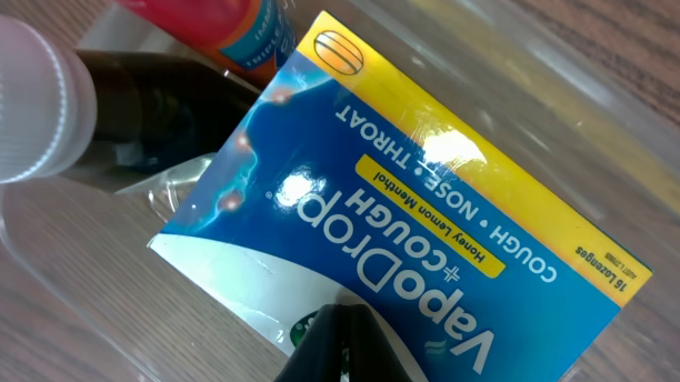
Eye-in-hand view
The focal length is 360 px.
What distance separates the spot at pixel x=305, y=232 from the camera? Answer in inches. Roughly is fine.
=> 4
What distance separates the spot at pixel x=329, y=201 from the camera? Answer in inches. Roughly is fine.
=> 4
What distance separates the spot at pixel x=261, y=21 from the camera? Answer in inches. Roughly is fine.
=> 4
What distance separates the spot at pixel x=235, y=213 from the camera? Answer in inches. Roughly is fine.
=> 4
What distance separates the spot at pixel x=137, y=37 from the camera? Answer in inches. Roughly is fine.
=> 7
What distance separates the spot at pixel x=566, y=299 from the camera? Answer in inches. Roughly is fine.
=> 4
